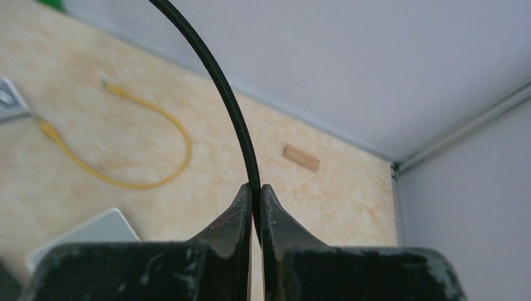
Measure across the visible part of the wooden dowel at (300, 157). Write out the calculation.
True size ≈ 8.4 cm
Endpoints: (283, 149), (319, 167)
Apparent size = sqrt((319 - 283)^2 + (167 - 149)^2) = 40 px
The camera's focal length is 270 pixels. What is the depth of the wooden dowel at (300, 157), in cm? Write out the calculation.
Depth = focal length * true size / apparent size = 270 * 8.4 / 40 = 56.7 cm
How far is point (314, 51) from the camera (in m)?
0.514
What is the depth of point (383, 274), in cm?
3.2
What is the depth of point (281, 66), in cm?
55.5
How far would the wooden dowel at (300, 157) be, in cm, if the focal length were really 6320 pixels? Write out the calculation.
Depth = focal length * true size / apparent size = 6320 * 8.4 / 40 = 1327.2 cm
